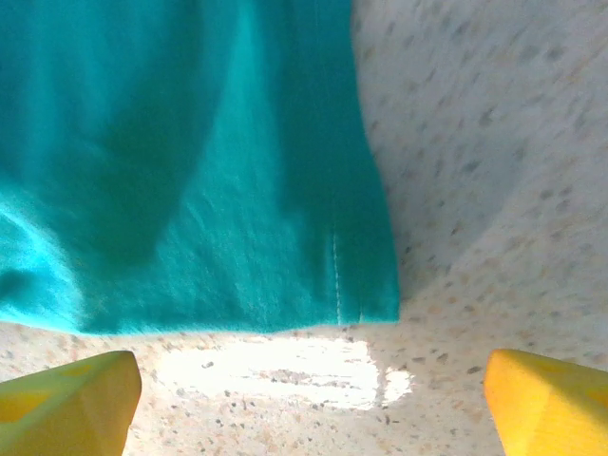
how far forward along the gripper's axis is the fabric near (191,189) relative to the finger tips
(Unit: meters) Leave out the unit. 0.036
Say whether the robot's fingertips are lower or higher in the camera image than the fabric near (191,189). lower
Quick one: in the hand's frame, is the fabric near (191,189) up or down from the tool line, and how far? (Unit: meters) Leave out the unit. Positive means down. -0.035
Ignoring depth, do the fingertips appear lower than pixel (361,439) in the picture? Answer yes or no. no
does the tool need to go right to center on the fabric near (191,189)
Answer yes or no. no
